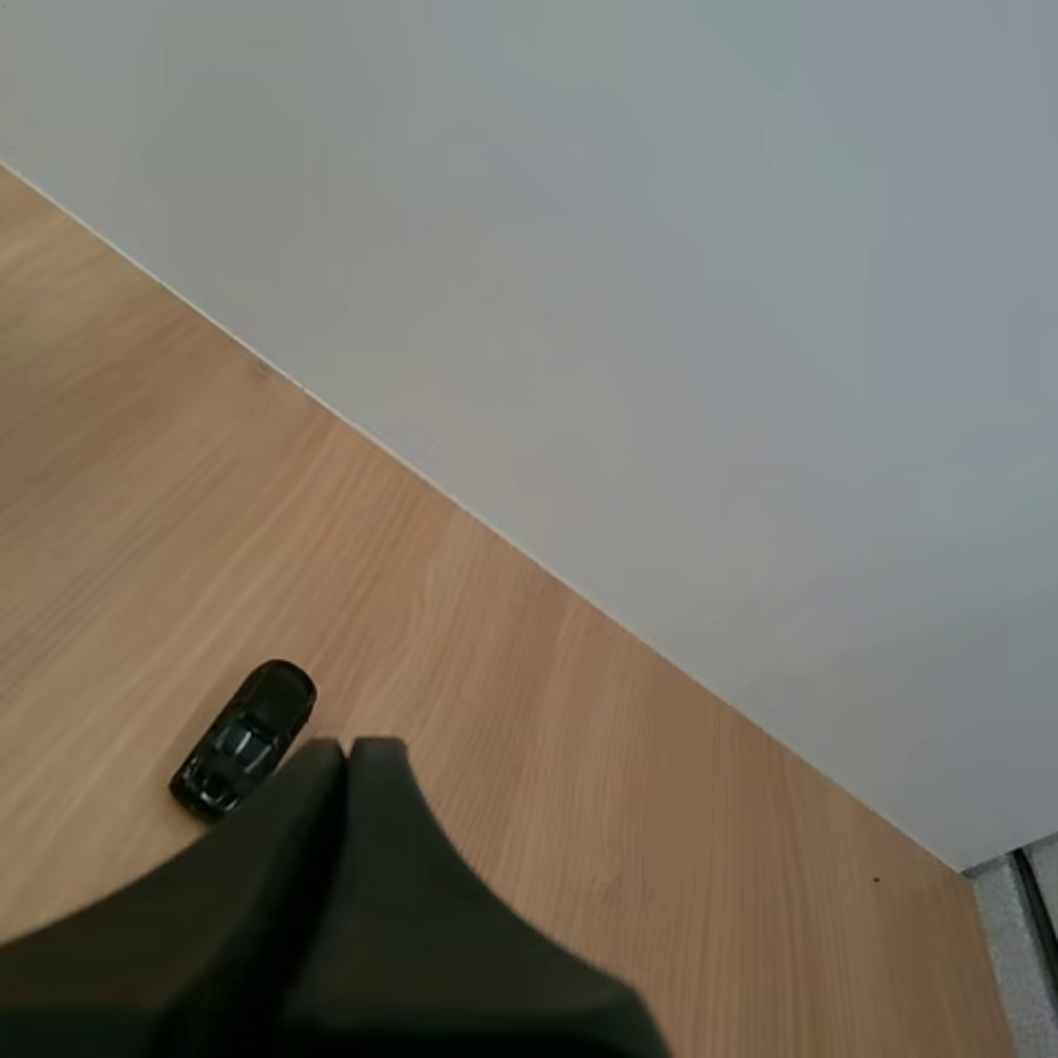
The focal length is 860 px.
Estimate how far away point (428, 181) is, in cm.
38.7
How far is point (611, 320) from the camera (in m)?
0.40
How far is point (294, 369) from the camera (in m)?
0.46
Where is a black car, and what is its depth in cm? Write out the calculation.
Position in the image: (265, 715)
Endpoints: (194, 811), (300, 671)
Apparent span = sqrt((300 - 194)^2 + (811 - 671)^2) = 176 px
Physical span ≈ 6.4 cm
Depth = focal length * physical span / apparent span = 860 * 6.4 / 176 = 31.3 cm
